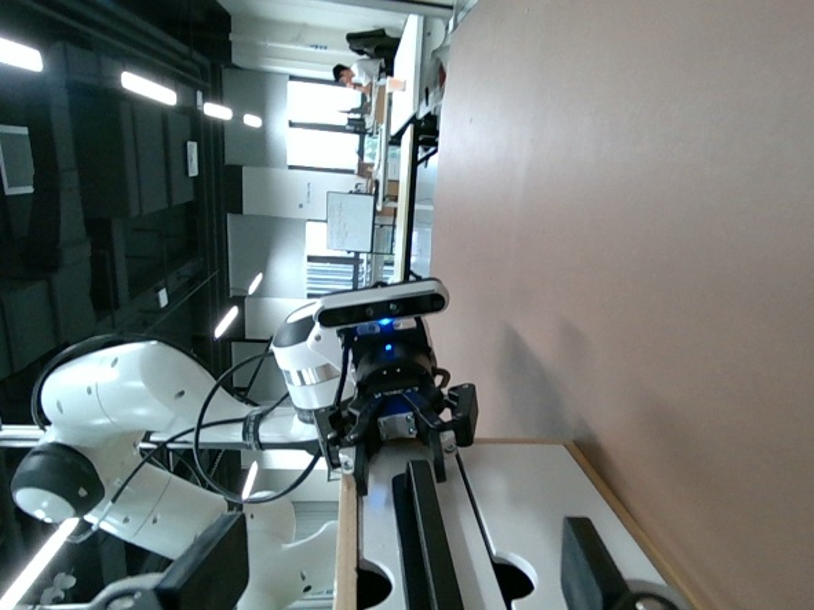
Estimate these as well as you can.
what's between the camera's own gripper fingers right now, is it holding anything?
Not holding anything

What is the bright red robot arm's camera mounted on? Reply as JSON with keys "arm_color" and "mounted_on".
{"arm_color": "white, not red", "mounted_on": "the arm's wrist, by its black gripper"}

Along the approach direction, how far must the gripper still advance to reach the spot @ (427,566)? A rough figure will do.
approx. 9 cm

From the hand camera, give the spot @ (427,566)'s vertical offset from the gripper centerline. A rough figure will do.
down by 7 cm

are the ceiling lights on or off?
On

